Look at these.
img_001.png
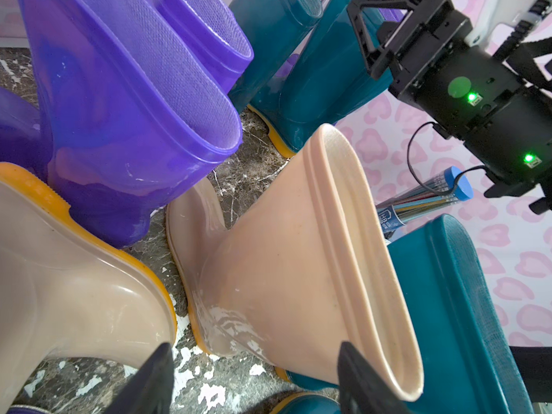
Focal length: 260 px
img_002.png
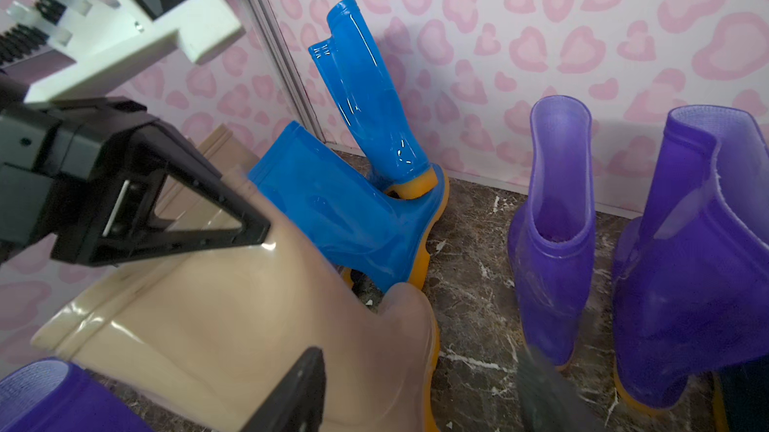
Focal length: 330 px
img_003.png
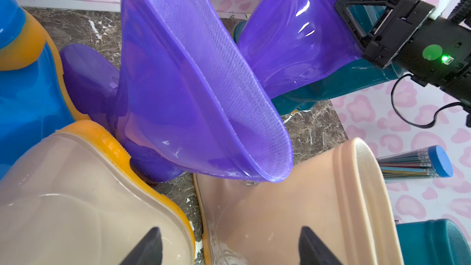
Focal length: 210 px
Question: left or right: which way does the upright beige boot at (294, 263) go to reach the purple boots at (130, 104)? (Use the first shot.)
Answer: left

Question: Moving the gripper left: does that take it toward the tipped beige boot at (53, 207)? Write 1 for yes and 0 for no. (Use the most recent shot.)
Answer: 1

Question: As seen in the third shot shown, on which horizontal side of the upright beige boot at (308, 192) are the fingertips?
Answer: left

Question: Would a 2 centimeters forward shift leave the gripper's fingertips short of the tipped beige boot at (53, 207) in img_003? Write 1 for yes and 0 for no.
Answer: 1

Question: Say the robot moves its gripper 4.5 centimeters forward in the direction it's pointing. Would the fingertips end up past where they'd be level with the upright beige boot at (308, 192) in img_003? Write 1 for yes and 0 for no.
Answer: 0

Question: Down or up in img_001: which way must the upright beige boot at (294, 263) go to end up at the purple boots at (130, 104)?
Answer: up

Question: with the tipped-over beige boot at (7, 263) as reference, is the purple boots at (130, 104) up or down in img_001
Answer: up

